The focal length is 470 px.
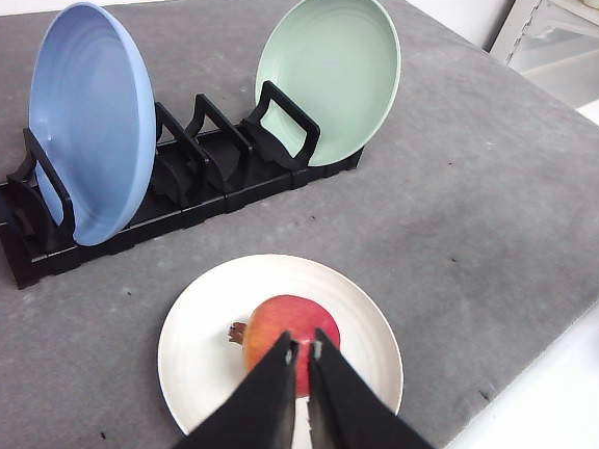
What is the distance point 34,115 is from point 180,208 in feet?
0.529

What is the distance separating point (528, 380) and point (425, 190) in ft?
0.866

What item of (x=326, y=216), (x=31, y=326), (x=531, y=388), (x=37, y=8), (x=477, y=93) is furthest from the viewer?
(x=477, y=93)

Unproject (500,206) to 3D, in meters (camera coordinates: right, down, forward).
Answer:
(0.268, -0.024, 0.630)

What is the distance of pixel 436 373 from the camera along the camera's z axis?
43.4 cm

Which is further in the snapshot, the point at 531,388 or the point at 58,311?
the point at 531,388

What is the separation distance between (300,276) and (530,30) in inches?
60.13

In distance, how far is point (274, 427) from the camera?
0.079 m

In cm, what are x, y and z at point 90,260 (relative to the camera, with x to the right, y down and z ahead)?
(-19.3, 3.3, 44.0)

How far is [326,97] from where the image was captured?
0.575m

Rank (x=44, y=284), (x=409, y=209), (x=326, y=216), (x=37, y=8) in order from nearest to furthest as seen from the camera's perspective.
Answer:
1. (x=44, y=284)
2. (x=326, y=216)
3. (x=409, y=209)
4. (x=37, y=8)

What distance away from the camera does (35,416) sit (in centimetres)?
34.1

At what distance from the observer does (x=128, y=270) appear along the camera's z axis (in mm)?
442

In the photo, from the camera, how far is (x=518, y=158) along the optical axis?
72.2cm

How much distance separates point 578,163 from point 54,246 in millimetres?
743

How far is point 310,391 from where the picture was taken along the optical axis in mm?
104

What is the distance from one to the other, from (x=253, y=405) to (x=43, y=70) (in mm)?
473

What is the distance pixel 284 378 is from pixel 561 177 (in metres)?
0.738

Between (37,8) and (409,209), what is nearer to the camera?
(409,209)

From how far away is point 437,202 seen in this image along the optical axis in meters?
0.608

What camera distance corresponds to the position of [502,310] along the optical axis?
505 millimetres

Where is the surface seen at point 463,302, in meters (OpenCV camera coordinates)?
(0.174, 0.084, 0.501)

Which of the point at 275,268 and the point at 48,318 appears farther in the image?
the point at 275,268
